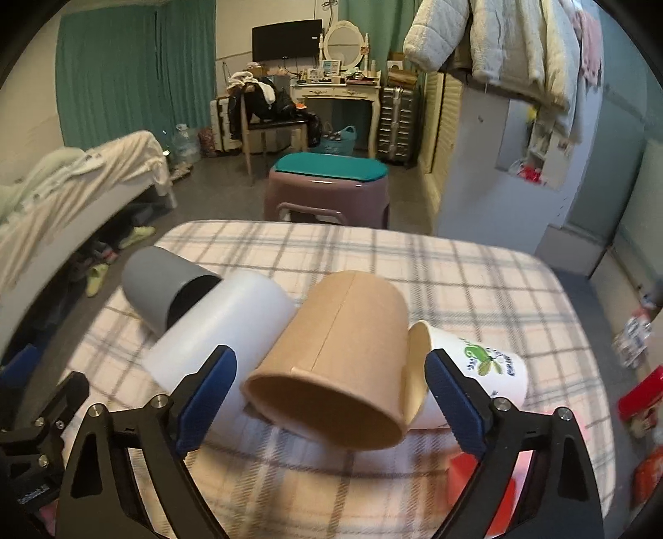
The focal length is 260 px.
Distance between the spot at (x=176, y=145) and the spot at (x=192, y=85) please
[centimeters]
102.4 cm.

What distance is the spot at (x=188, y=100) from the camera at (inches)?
89.5 in.

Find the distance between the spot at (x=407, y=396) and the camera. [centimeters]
11.2 cm.

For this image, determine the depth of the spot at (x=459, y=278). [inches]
10.3 in.

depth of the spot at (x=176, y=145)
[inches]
80.1 in.

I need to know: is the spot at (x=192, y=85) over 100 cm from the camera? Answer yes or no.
Yes.

